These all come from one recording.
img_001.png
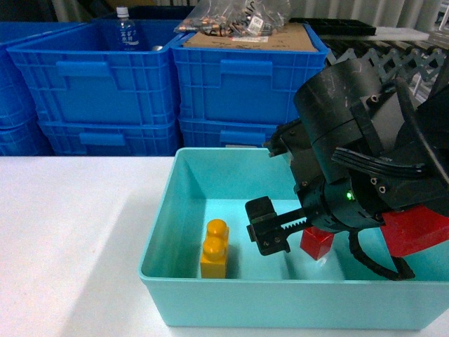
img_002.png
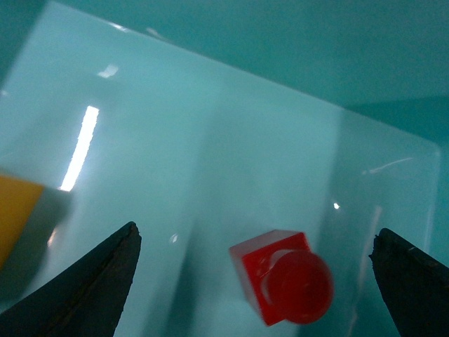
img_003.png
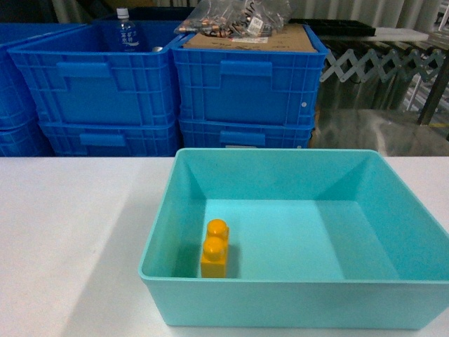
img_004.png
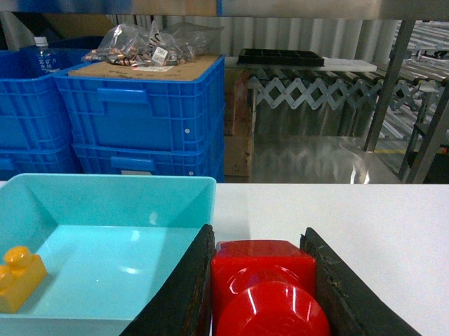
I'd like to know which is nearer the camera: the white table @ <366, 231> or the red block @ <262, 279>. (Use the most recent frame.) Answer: the red block
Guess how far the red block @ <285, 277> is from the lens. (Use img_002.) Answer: around 9.2 centimetres
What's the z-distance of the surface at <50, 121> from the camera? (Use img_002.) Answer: around 14.9 centimetres
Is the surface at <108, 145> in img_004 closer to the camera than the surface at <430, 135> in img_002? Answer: no
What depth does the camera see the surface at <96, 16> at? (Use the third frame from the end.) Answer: around 16.2 centimetres
